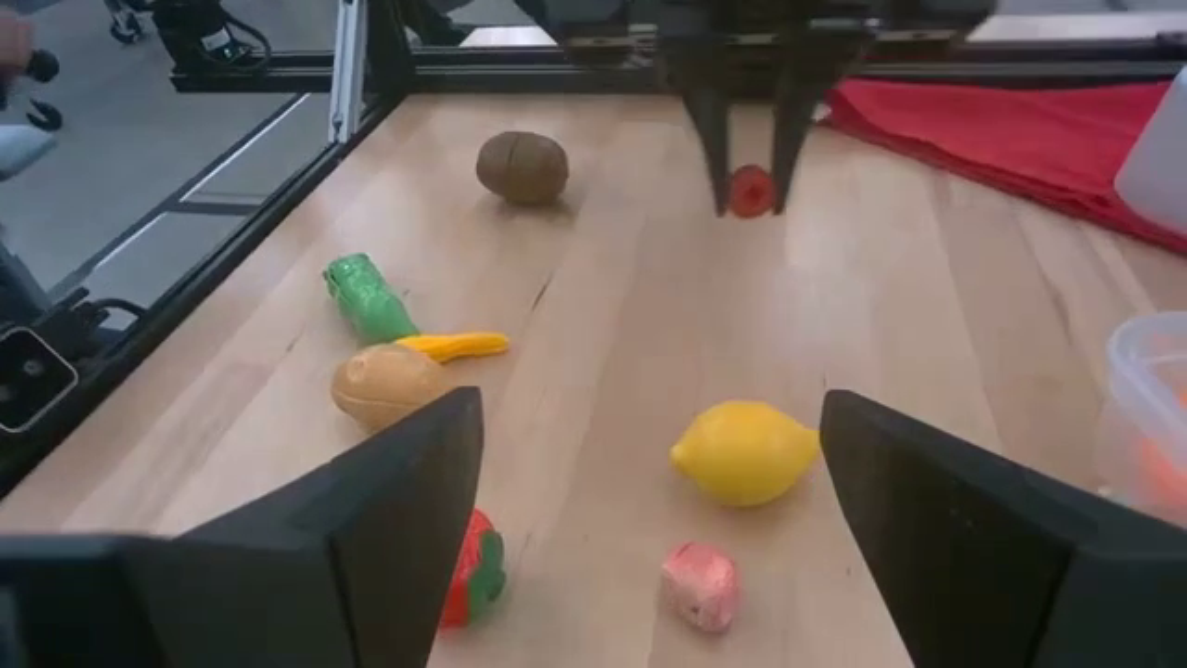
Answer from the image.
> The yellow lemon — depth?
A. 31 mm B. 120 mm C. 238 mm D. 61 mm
C. 238 mm
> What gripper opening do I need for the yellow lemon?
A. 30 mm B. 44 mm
B. 44 mm
